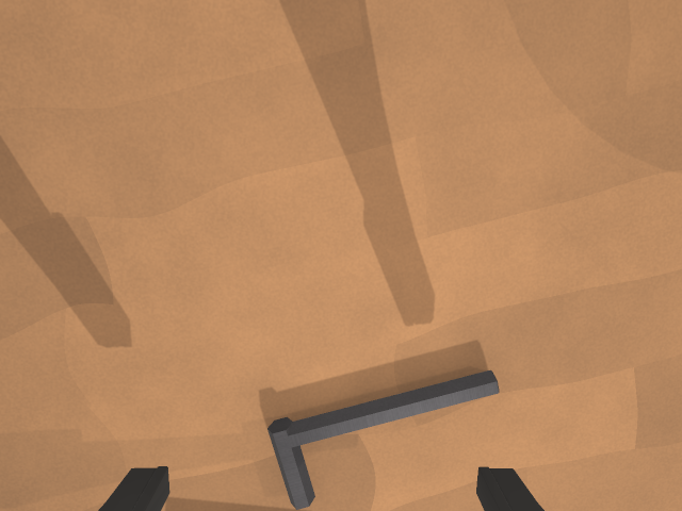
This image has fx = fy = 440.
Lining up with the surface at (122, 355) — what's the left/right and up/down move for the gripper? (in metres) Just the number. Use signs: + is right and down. -0.051, -0.023
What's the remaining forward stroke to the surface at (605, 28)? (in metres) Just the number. 0.022
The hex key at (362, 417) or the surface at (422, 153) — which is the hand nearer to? hex key at (362, 417)
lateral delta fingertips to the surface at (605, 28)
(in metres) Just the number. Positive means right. 0.067
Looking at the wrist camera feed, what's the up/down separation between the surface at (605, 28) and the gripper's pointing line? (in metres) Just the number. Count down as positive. -0.102
